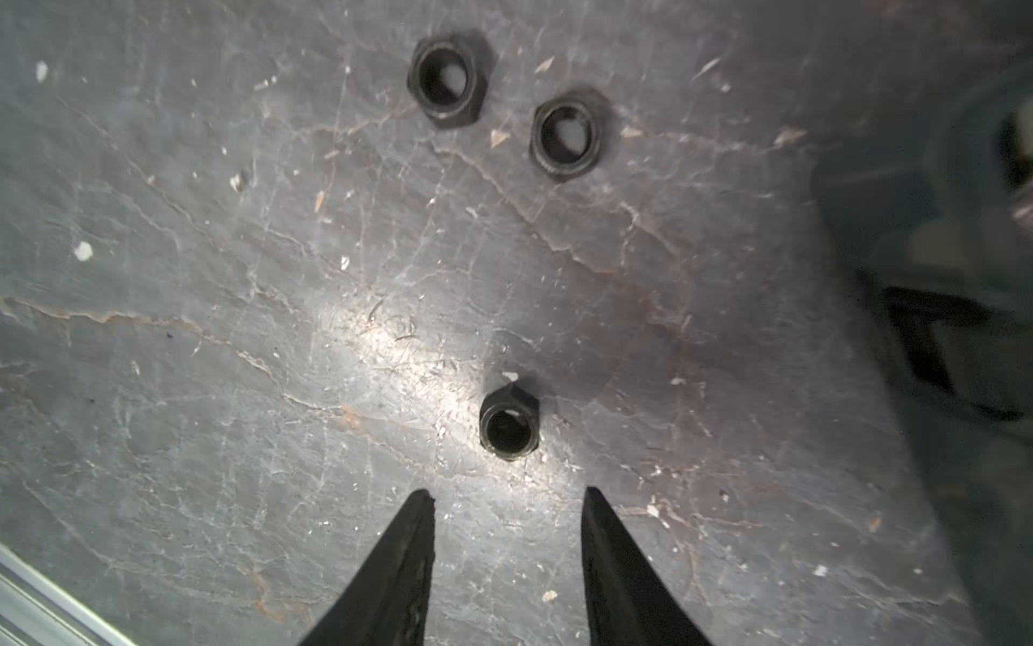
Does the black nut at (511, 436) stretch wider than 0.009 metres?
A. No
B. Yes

B. Yes

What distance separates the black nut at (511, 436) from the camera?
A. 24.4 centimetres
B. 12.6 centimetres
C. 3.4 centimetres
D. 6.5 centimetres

B. 12.6 centimetres

